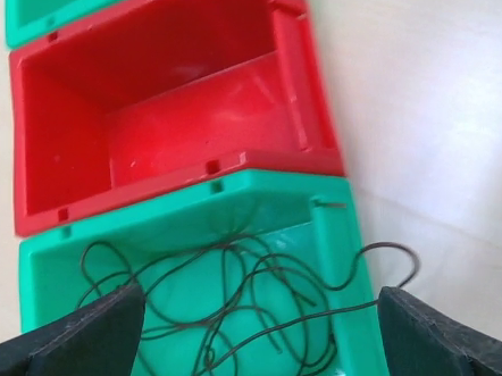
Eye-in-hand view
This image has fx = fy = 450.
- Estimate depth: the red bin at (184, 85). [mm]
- 314 millimeters
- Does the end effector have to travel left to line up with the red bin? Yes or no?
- Yes
